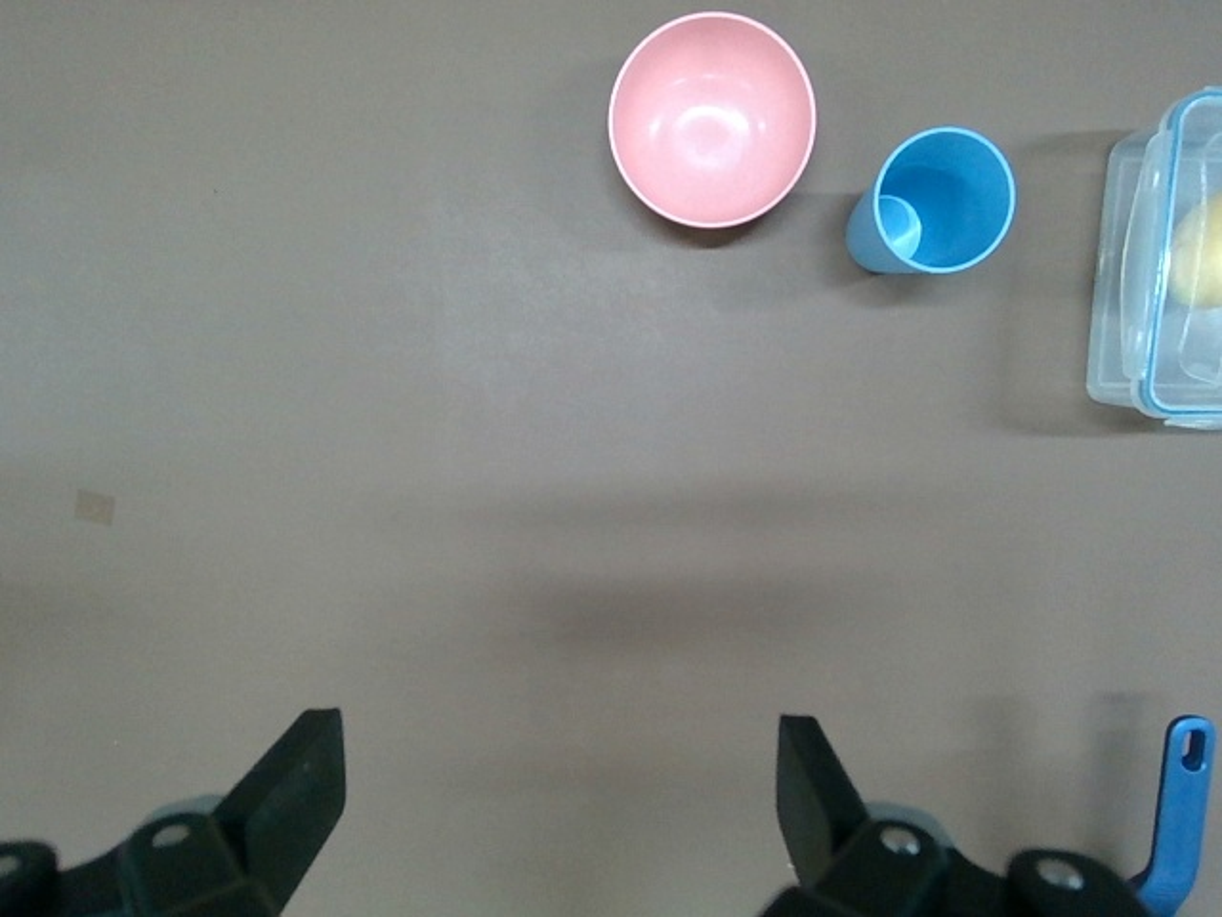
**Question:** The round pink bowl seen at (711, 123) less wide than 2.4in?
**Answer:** no

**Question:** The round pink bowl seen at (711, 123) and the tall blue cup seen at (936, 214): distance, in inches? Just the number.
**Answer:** 6.7

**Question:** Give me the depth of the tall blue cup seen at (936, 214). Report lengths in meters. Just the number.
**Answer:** 0.510

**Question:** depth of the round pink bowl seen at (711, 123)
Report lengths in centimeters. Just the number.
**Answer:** 51.8

